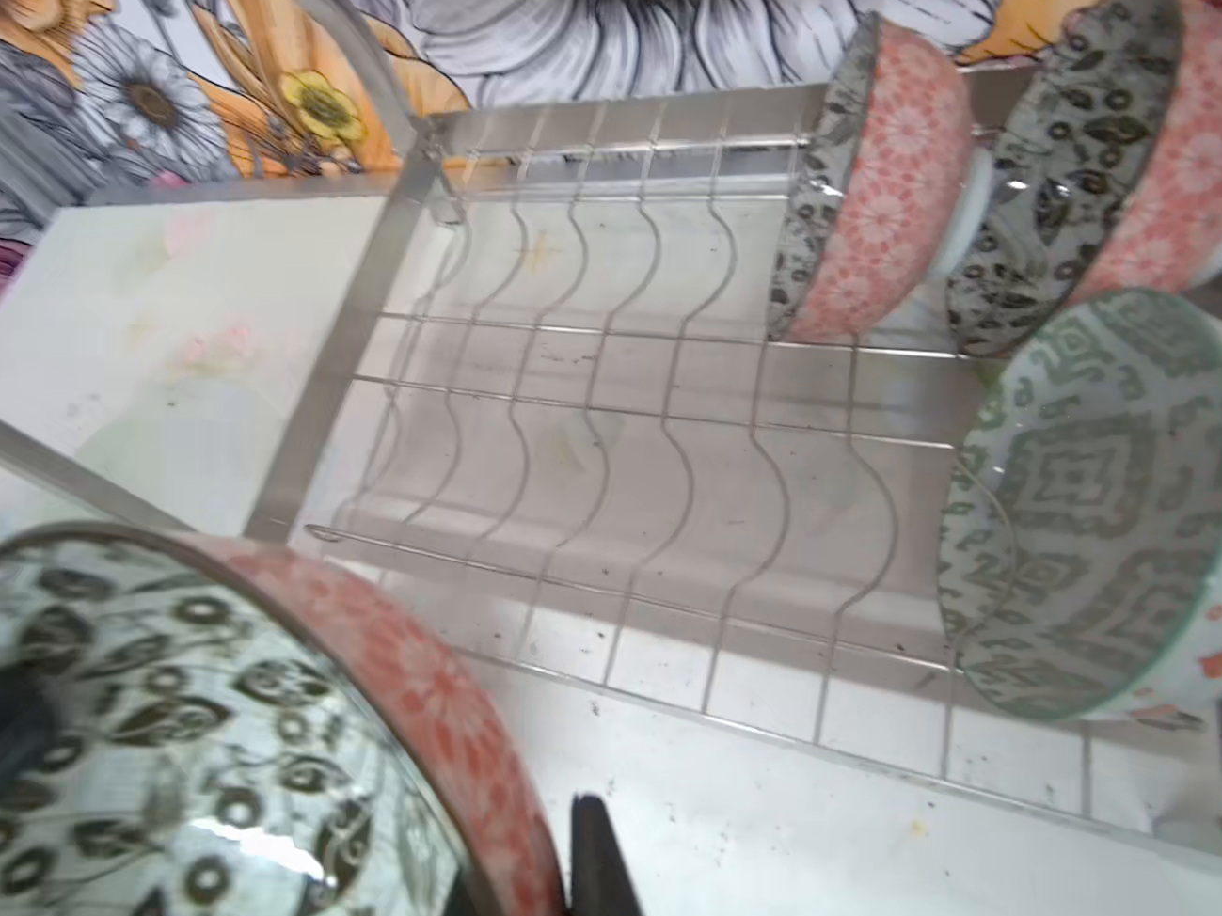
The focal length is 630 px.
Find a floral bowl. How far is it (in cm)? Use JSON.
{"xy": [1142, 525], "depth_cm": 20.5}
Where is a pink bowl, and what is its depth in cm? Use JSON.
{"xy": [910, 168], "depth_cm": 20.9}
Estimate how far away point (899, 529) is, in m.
0.278
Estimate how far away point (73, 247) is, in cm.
58.3
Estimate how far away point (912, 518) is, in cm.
27.8
